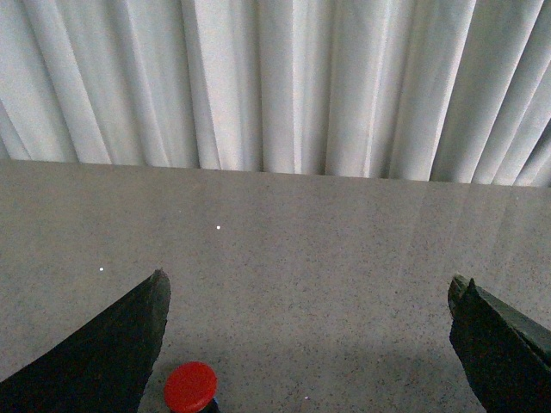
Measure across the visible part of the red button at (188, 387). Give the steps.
True size ≈ 3.8 cm
Opposite edges: (164, 387), (217, 387)
Size in the image = 217 - 164 = 53 px
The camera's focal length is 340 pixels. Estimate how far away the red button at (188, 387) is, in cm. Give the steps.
Distance from the camera = focal length * true size / size in the image = 340 * 3.8 / 53 = 24.4 cm
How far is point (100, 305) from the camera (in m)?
0.402
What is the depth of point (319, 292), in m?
0.420
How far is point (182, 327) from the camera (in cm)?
37.3
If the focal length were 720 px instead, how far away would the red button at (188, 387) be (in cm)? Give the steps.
Distance from the camera = focal length * true size / size in the image = 720 * 3.8 / 53 = 51.6 cm
